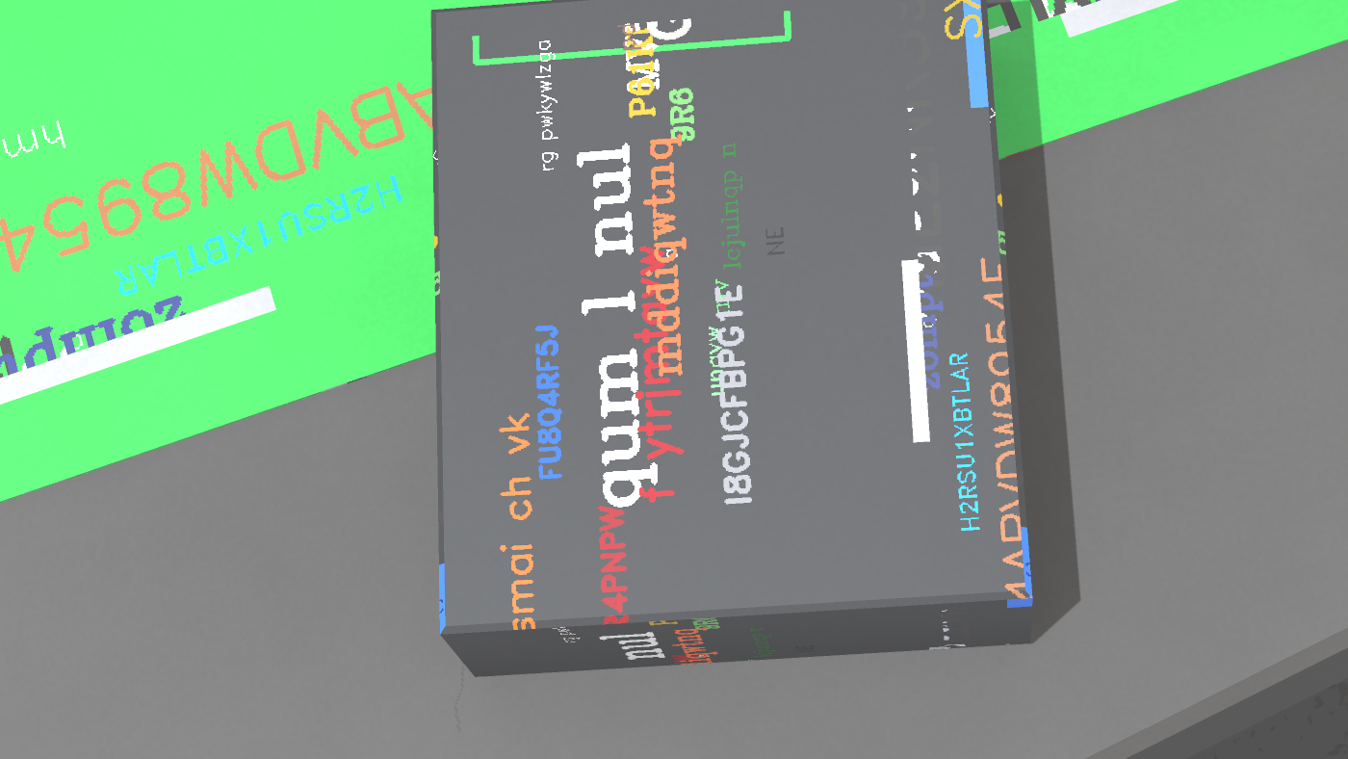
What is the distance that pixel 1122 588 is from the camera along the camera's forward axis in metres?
0.381

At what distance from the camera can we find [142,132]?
1.358 feet

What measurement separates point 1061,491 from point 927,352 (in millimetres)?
34

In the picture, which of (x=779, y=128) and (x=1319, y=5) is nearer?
(x=779, y=128)

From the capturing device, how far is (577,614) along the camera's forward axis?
0.359m

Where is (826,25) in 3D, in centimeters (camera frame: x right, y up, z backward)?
(1.9, 4.5, -37.9)

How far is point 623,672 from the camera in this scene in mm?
384

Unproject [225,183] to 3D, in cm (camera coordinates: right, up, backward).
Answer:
(-6.2, 2.7, -41.0)

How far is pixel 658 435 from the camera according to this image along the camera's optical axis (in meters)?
0.365

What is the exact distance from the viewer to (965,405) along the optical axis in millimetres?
362

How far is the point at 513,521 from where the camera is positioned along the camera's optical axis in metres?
0.363

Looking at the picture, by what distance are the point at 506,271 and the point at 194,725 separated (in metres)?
0.074

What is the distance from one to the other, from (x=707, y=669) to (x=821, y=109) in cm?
7.3

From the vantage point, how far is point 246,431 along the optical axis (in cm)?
40.0

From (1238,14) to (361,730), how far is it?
15.1cm

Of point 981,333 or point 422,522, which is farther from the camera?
point 422,522
